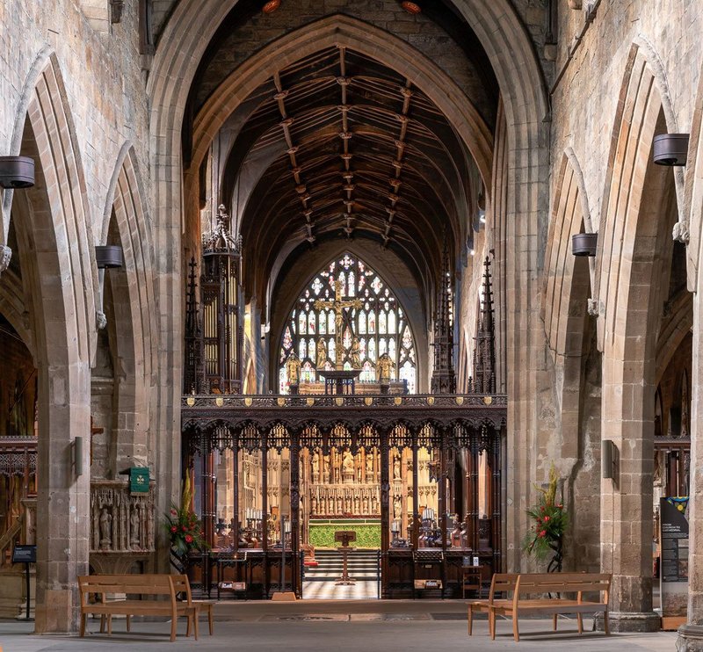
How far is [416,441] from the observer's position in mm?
21406

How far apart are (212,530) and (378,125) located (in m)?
14.6

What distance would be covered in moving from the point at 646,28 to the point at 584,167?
3805 millimetres

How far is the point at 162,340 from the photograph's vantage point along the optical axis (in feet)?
67.9

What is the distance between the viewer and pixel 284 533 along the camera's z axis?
21.5 metres

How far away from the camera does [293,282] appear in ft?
155

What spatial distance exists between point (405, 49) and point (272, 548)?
9268mm

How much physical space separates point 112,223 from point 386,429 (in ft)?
18.6

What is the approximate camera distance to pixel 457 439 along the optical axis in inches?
856

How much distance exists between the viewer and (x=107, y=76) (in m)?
17.3

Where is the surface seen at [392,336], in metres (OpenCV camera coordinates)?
(1.51, 0.41, 48.28)

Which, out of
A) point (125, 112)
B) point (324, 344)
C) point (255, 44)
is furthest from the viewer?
point (324, 344)

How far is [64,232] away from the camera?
48.6ft

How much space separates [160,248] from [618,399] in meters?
8.60

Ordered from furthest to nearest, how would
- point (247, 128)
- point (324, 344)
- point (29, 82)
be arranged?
point (324, 344), point (247, 128), point (29, 82)

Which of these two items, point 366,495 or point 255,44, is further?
point 366,495

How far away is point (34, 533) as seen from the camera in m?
18.2

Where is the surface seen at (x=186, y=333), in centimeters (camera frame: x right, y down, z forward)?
(-287, 13, 2280)

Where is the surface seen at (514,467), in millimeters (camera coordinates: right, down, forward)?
(2553, 2223, 20500)

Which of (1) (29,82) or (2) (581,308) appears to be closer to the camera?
(1) (29,82)

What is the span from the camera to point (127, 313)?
1953cm

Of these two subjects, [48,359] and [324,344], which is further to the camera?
[324,344]

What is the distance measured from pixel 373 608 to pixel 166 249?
21.2 ft
